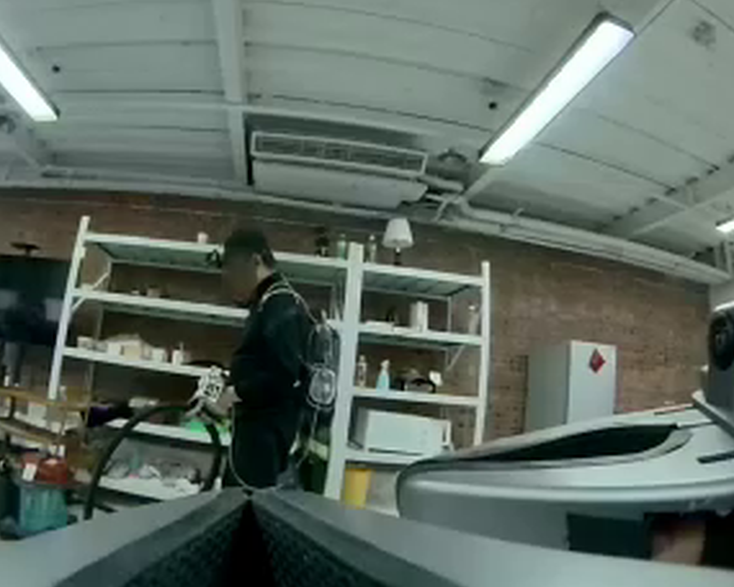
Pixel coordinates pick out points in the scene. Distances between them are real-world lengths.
**Question:** Between point <539, 312> and point <364, 441>, what's the distance?
**Answer:** 2.29 m.

**Question:** Work out whether point <63, 397> or point <207, 294> is the more distant one.
**Answer:** Point <207, 294>.

**Question:** Find the depth of point <539, 312>.
**Answer:** 3.82 m.

